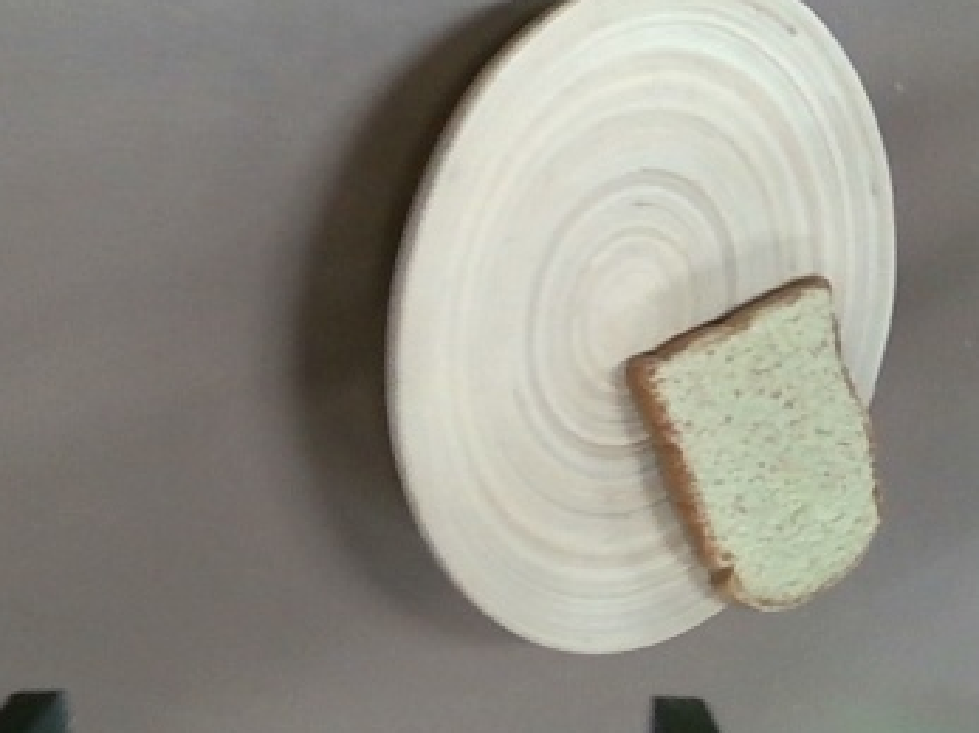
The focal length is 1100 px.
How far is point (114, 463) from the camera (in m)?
0.387
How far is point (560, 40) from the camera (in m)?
0.412
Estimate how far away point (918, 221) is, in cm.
62.8
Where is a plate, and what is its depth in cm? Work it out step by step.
Pixel: (664, 159)
Edges: (443, 563), (823, 26)
Size in pixels = sqrt((823 - 443)^2 + (563 - 26)^2) = 658 px
Actual size ≈ 28.8 cm
Distance = focal length * actual size / size in pixels = 1100 * 28.8 / 658 = 48.1 cm
